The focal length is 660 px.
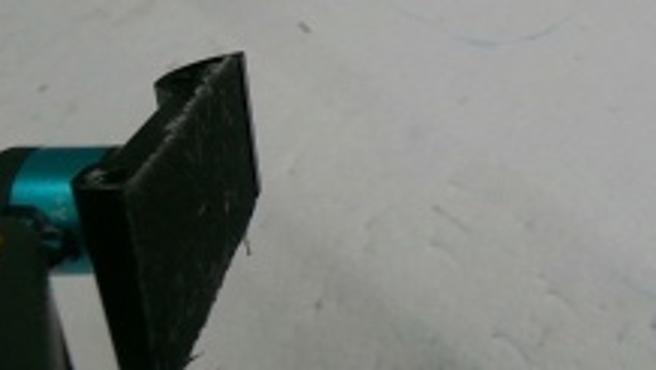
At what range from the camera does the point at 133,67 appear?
0.709 feet

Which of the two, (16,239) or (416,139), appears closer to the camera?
(16,239)

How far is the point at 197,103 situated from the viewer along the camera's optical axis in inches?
3.71

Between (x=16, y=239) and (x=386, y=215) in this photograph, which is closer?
(x=16, y=239)

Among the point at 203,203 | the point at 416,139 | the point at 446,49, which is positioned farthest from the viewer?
the point at 446,49

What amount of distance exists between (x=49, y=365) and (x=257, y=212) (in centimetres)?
12.7

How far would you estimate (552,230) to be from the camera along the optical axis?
0.179 m

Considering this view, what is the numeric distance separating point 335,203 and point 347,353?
0.043 metres

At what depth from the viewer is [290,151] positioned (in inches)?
7.73

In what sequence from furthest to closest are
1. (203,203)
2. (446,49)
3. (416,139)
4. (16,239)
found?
(446,49) > (416,139) > (203,203) > (16,239)

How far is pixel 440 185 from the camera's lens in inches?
7.44

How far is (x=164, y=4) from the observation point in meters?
0.234

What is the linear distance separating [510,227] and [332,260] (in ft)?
0.164

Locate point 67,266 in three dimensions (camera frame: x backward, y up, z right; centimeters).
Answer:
(-8.7, -1.0, -3.1)

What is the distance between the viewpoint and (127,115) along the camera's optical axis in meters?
0.205

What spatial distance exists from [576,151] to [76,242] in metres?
0.154

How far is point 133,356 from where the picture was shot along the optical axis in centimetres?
8.3

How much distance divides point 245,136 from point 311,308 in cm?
6.6

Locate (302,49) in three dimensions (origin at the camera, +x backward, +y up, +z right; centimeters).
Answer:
(-22.1, 4.6, -0.8)

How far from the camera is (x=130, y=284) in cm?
8.0

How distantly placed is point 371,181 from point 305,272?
0.033 m

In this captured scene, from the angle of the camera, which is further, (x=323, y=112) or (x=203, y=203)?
(x=323, y=112)

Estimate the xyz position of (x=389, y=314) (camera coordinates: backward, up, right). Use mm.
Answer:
(-167, -32, 16)
